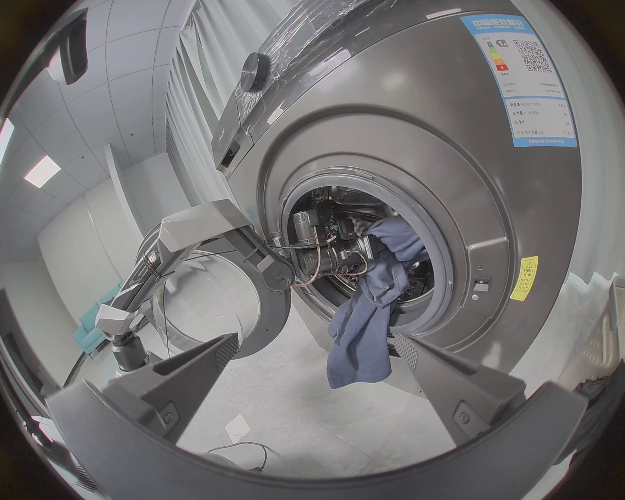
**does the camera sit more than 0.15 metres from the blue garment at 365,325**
yes

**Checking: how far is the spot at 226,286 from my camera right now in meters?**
0.381 metres

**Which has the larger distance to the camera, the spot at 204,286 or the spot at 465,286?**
the spot at 204,286

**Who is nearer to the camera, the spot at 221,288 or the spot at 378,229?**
the spot at 378,229

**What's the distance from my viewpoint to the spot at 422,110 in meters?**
0.097 metres

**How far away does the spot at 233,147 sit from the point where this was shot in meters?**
0.292 metres

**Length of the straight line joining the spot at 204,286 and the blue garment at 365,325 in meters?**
0.380 metres

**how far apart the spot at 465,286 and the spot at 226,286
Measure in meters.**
0.453 metres

